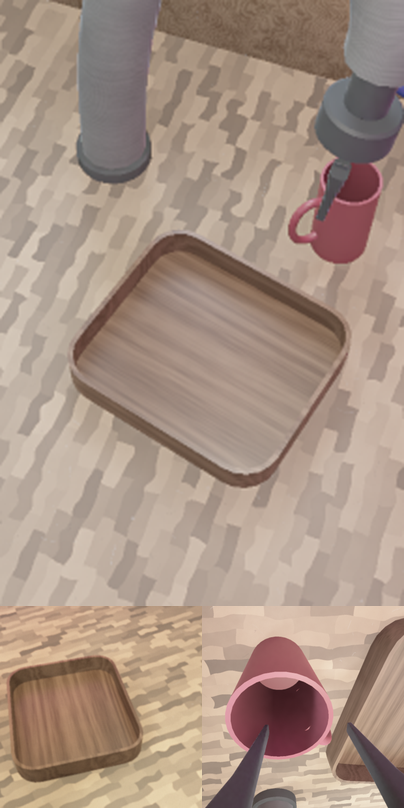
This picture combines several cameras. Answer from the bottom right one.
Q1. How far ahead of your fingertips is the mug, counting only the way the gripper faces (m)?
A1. 0.060 meters.

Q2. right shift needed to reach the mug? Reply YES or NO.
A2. NO

